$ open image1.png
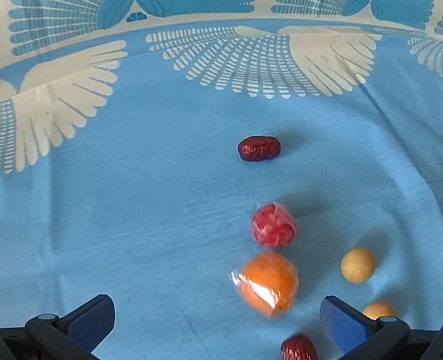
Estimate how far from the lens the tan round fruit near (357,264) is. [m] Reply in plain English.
In camera coordinates, the tan round fruit near (357,264) has a depth of 0.20 metres.

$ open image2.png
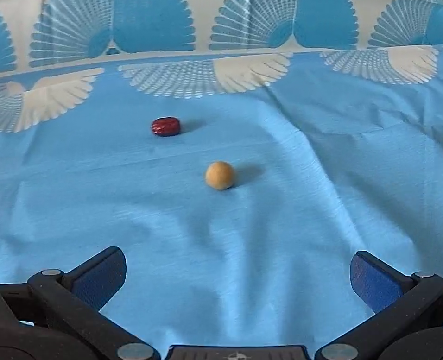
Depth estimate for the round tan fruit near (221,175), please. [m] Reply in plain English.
The camera's distance to the round tan fruit near (221,175) comes out to 0.31 metres.

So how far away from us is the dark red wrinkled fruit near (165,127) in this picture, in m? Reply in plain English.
In camera coordinates, the dark red wrinkled fruit near (165,127) has a depth of 0.37 metres.

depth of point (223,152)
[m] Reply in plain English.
Relative to the camera, point (223,152) sits at a depth of 0.35 metres.

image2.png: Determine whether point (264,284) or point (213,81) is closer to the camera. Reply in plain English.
Depth-wise, of point (264,284) and point (213,81), the nearer is point (264,284).

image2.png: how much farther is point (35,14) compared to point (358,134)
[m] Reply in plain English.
The depth of point (35,14) exceeds that of point (358,134) by 0.08 metres.

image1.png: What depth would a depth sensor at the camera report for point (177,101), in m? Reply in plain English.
Point (177,101) is at a depth of 0.28 metres.

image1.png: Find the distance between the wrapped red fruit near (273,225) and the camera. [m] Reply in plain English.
The range from the camera to the wrapped red fruit near (273,225) is 0.20 metres.

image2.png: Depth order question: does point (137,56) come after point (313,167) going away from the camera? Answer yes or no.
yes

